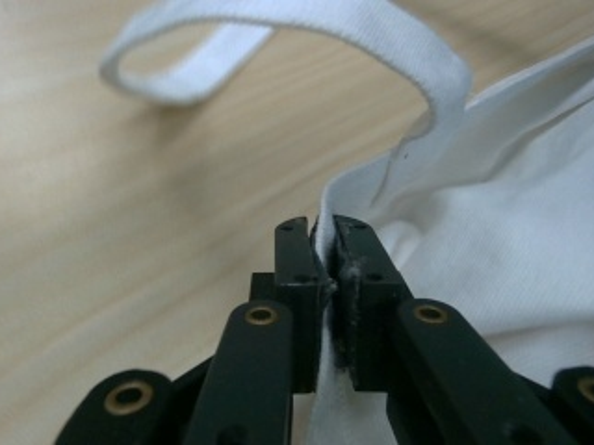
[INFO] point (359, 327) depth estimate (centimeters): 7.9
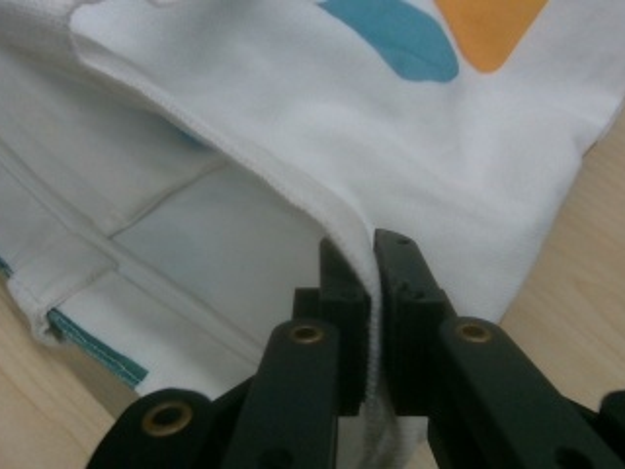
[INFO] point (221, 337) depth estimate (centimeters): 13.2
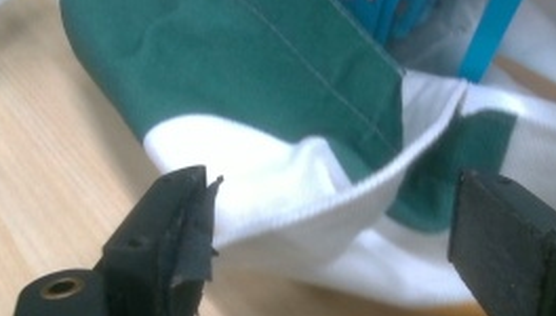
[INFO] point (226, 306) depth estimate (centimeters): 16.8
